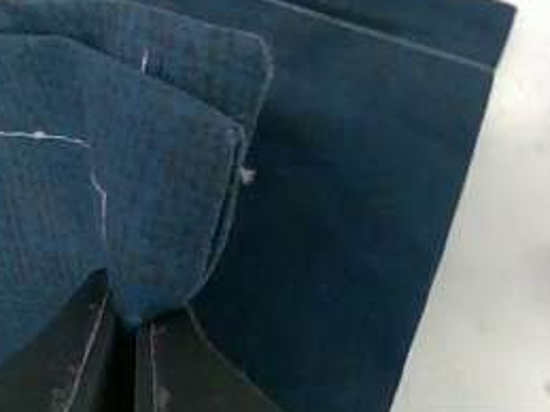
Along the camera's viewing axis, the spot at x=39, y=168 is 19 centimetres out.
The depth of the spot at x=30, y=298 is 19 centimetres.
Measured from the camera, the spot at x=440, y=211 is 23 centimetres away.
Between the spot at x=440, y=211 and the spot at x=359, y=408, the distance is 6 centimetres.
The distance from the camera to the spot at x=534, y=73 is 23 centimetres.
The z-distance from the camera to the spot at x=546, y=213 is 24 centimetres.
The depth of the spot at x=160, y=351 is 10 centimetres.
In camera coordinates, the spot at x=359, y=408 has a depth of 23 centimetres.
